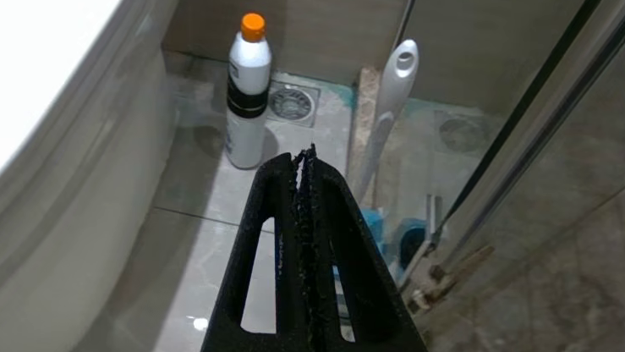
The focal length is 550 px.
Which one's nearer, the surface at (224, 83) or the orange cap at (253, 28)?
From the camera's viewpoint, the closer of the surface at (224, 83) and the orange cap at (253, 28) is the orange cap at (253, 28).
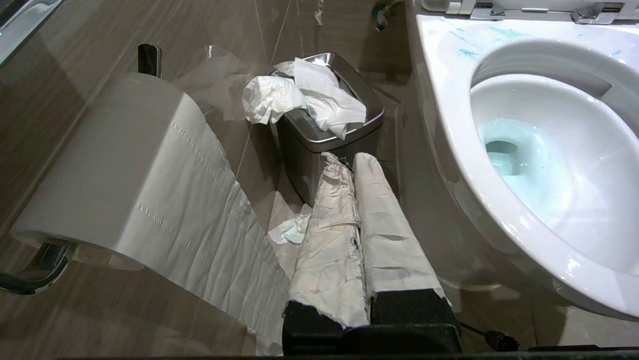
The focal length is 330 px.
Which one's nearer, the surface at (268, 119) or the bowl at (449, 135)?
From the camera's viewpoint, the closer of the surface at (268, 119) and the bowl at (449, 135) is the bowl at (449, 135).
